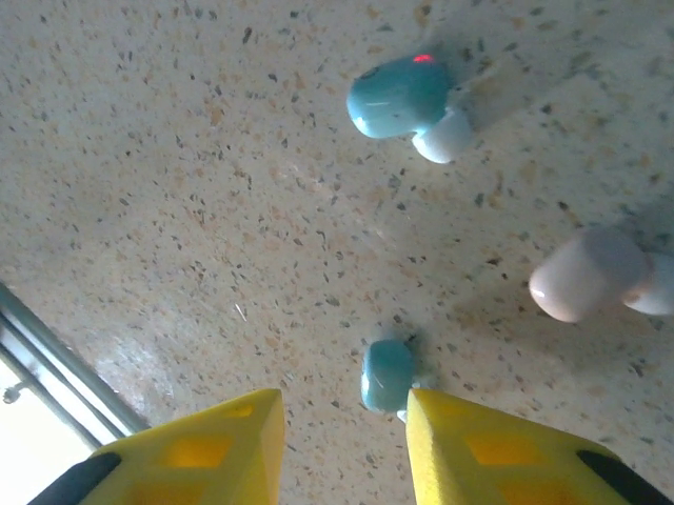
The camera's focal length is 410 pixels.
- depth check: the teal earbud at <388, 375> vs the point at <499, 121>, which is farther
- the teal earbud at <388, 375>
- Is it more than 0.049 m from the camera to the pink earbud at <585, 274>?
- yes
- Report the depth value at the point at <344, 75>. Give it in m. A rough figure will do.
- 0.10 m
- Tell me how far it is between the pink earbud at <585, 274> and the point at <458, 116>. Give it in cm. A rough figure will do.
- 4 cm
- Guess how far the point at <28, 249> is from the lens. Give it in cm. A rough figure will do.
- 20 cm
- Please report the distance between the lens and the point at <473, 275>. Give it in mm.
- 102 mm
